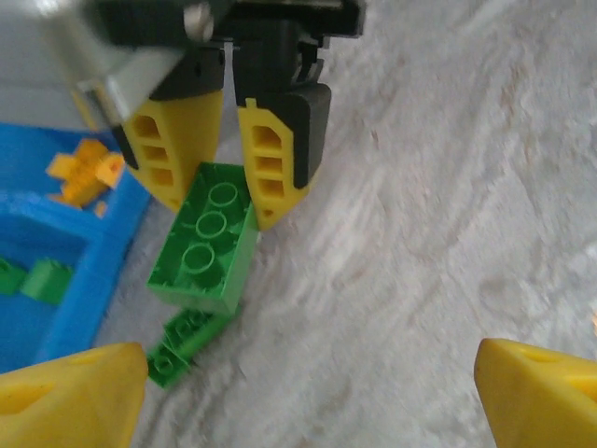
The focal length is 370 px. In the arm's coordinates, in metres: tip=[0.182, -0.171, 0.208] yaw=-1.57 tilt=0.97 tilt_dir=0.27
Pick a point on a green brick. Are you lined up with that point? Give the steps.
Green brick: at (200, 273)
Going straight down, the gripper lands at: (409, 393)
Offset right in the picture ≈ -0.051 m
Offset up in the picture ≈ 0.036 m
Picture right, in the arm's axes = (cos(yaw), sin(yaw)) = (cos(-1.57), sin(-1.57)) = (0.001, -1.000)
Picture up, in the arm's axes = (-sin(yaw), cos(yaw)) = (1.000, 0.001)
Move = offset right × picture right + offset up × picture up = -0.051 × (0.001, -1.000) + 0.036 × (1.000, 0.001) = (0.036, 0.051) m
Target = tip + move = (0.182, -0.171) + (0.036, 0.051) = (0.218, -0.120) m
Distance to move = √(0.036² + 0.051²) = 0.062 m
Lined up (within 0.02 m)? 0.062 ≥ 0.02, so no
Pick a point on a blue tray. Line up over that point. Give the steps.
Blue tray: at (40, 228)
Going straight down, the gripper lands at: (409, 393)
Offset right in the picture ≈ -0.319 m
Offset up in the picture ≈ 0.145 m
Picture right, in the arm's axes = (cos(yaw), sin(yaw)) = (cos(-1.57), sin(-1.57)) = (0.001, -1.000)
Picture up, in the arm's axes = (-sin(yaw), cos(yaw)) = (1.000, 0.001)
Move = offset right × picture right + offset up × picture up = -0.319 × (0.001, -1.000) + 0.145 × (1.000, 0.001) = (0.145, 0.319) m
Target = tip + move = (0.182, -0.171) + (0.145, 0.319) = (0.327, 0.148) m
Distance to move = √(0.145² + 0.319²) = 0.350 m
Lined up to begin with (within 0.02 m)? 0.350 ≥ 0.02, so no
